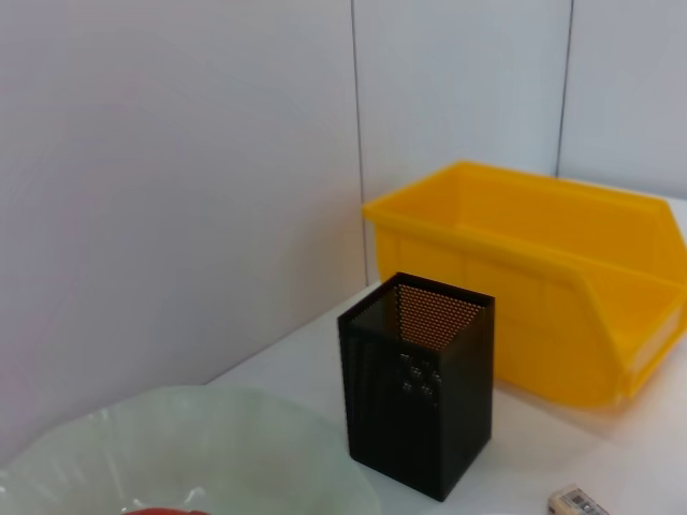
Along the viewing direction, how far away is the pen holder near column 420, row 399? Answer in a sentence.
The camera is 374 mm from the pen holder near column 420, row 399.

Along the viewing direction, how far away is the spot at column 25, row 314? Answer in a sentence.
The camera is 387 mm from the spot at column 25, row 314.

Along the viewing direction, how far away is the spot at column 361, row 402? Answer in a sentence.
The camera is 403 mm from the spot at column 361, row 402.

Along the viewing direction, how far away is the trash can near column 537, row 282? Answer in a sentence.
The camera is 427 mm from the trash can near column 537, row 282.

